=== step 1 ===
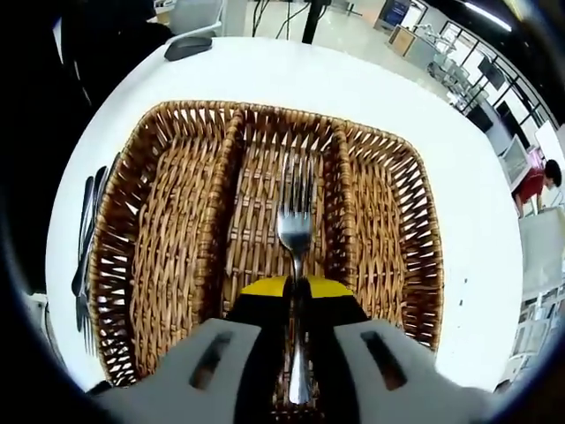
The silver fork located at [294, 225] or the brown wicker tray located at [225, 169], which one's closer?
the brown wicker tray
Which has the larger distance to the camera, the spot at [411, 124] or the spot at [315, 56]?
the spot at [315, 56]
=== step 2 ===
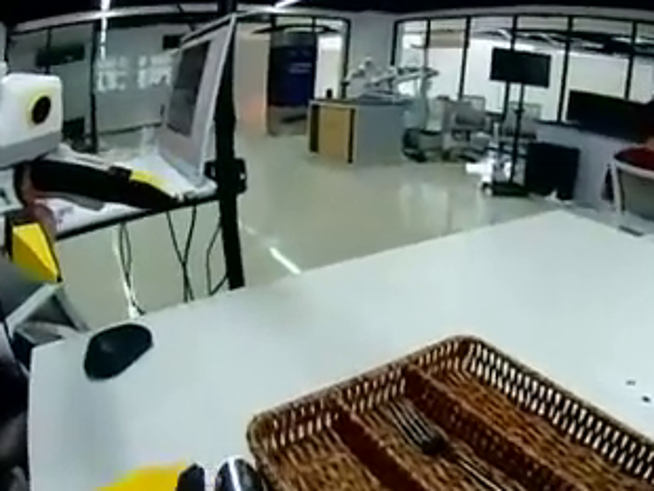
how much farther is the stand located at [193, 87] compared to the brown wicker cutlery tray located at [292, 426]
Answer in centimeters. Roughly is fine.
34 cm
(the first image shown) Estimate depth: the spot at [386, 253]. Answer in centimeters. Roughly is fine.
15 cm
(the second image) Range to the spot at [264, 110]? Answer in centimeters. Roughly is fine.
618 cm
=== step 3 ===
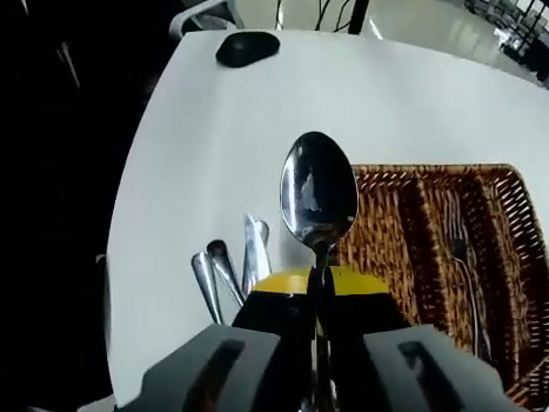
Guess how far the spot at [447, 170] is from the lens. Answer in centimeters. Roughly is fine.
20 cm
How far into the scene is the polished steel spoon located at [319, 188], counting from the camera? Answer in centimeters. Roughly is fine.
14 cm
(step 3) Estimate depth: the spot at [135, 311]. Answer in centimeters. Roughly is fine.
19 cm
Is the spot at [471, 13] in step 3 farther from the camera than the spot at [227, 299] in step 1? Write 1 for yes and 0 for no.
1
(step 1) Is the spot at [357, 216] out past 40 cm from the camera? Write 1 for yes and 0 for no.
0
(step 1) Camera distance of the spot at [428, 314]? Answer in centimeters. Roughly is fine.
10 cm
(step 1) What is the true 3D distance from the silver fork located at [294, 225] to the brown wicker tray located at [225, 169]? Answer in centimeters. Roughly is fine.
6 cm
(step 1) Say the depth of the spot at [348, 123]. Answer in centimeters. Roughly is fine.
14 cm
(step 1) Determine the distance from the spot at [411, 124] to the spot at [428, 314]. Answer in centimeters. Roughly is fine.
28 cm
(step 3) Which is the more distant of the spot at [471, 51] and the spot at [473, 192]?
the spot at [471, 51]
